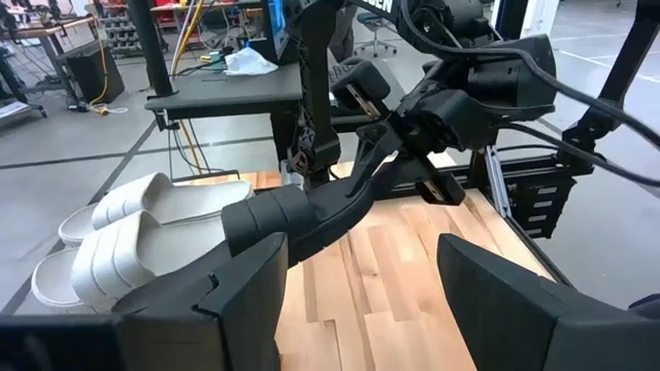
Between pixel (x=420, y=138) and pixel (x=517, y=191), the more distant from the lens is pixel (x=517, y=191).
When pixel (x=468, y=277) and pixel (x=399, y=349) are compared by distance to the camera, the closer is pixel (x=468, y=277).
From the lens, pixel (x=557, y=37) is about 453.7 centimetres away.
The picture puts pixel (x=14, y=235) at a depth of 201.1 centimetres.
Pixel (x=619, y=229) appears at a camera distance of 175.4 centimetres.
The distance from pixel (x=468, y=277) to pixel (x=420, y=138) is 26.3 centimetres.
